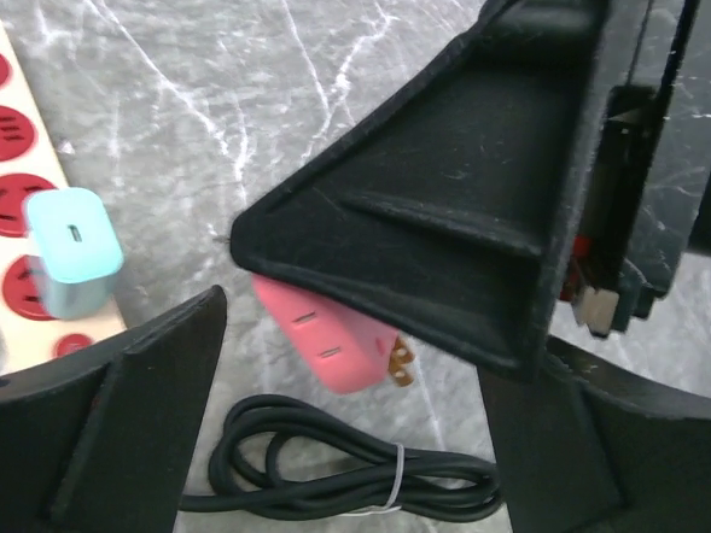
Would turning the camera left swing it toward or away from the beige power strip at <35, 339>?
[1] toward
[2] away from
[1]
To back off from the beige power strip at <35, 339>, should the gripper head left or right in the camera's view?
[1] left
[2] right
[2]
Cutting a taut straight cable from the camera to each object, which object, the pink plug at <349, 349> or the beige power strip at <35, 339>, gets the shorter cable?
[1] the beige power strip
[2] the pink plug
[2]
